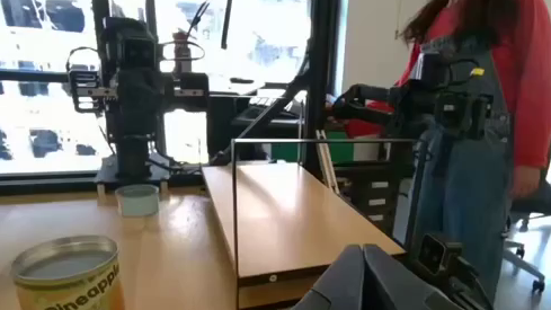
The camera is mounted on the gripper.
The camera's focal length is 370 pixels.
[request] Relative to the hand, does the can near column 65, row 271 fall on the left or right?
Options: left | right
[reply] left
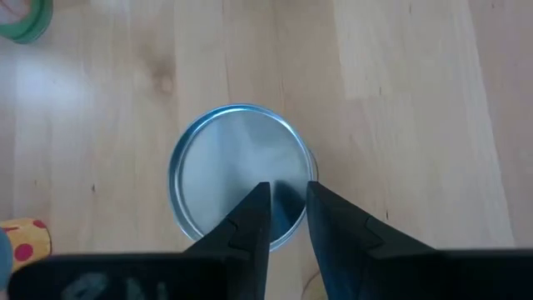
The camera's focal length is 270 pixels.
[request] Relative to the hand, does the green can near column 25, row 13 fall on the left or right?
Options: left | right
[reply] left
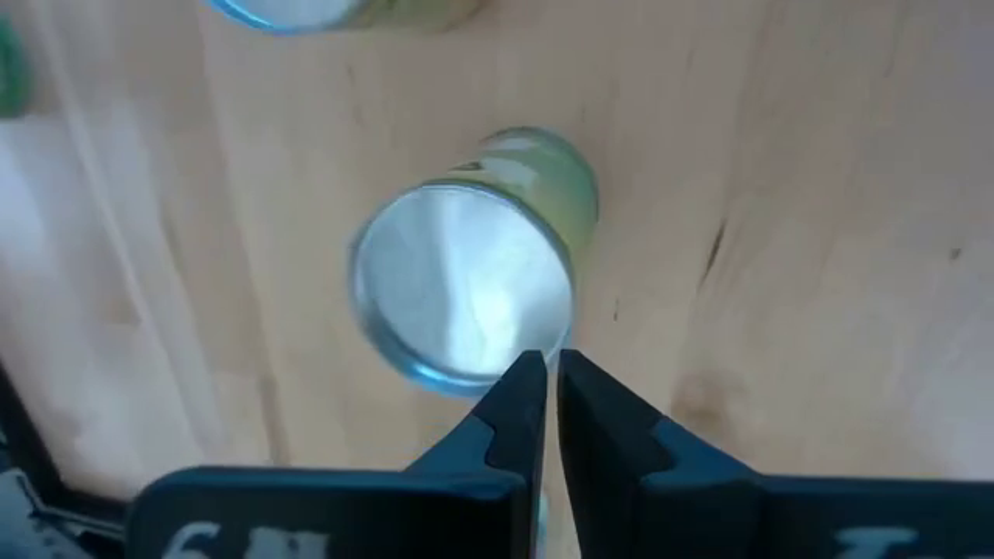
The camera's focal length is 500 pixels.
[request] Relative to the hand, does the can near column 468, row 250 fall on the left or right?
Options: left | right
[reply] left
